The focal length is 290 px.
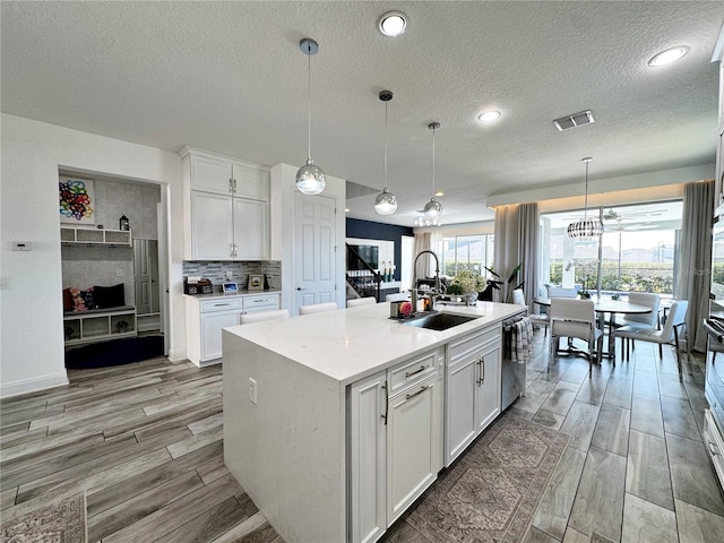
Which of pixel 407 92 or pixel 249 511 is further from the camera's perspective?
pixel 407 92

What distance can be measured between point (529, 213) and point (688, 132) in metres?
2.79

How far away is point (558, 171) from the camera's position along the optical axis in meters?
4.61

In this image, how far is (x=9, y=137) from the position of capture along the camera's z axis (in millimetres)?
2822

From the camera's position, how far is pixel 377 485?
4.21 ft

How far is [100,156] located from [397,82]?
3.41m

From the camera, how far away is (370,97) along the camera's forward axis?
2.47 m

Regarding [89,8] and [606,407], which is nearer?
[89,8]

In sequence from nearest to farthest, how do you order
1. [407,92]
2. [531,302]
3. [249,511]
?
[249,511] → [407,92] → [531,302]

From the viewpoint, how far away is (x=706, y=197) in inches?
165

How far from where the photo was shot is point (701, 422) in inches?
93.8

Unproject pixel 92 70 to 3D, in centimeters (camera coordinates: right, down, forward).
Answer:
(-199, -148, 213)

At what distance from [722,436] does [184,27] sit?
3.97m

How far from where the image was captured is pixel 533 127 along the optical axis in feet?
9.93

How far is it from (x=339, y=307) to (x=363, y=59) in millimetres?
3696

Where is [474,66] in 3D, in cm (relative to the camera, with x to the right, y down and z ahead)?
(81, -147, 207)

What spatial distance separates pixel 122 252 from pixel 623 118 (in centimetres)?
742

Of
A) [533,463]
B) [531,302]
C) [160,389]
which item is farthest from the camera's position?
[531,302]

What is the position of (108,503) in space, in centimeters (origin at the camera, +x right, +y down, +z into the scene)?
(-142, 130, 162)

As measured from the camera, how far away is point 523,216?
19.6 feet

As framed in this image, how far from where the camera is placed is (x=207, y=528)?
1474 millimetres

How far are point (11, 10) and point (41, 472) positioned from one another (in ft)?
9.08
